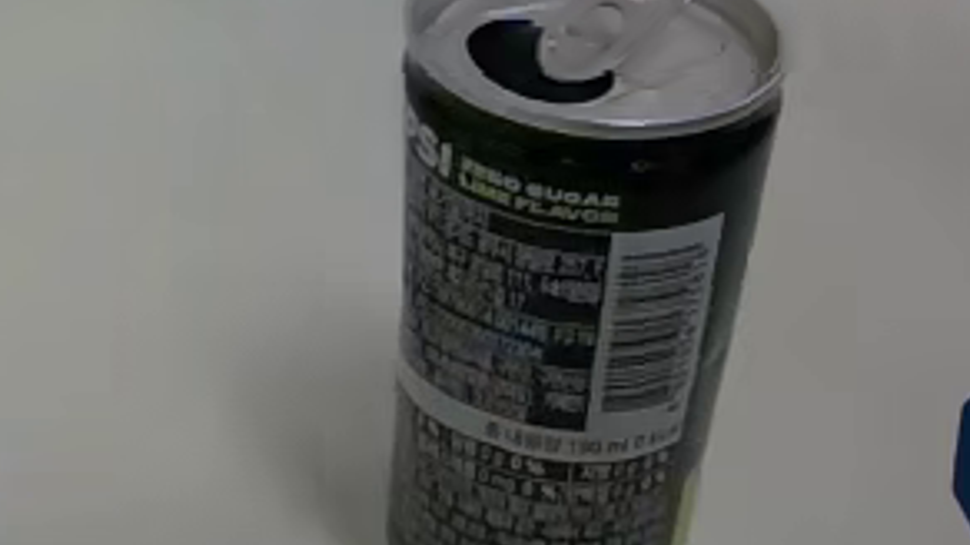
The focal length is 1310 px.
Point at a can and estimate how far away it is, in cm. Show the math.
Pixel: (573, 297)
Edge pixels: (405, 291), (740, 303)
Size in pixels = sqrt((740 - 405)^2 + (303 - 291)^2) = 335 px
True size: about 4.8 cm
Distance = focal length * true size / size in pixels = 1310 * 4.8 / 335 = 18.8 cm
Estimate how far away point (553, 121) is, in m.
0.16
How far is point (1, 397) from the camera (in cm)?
25.2
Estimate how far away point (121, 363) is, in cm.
26.2
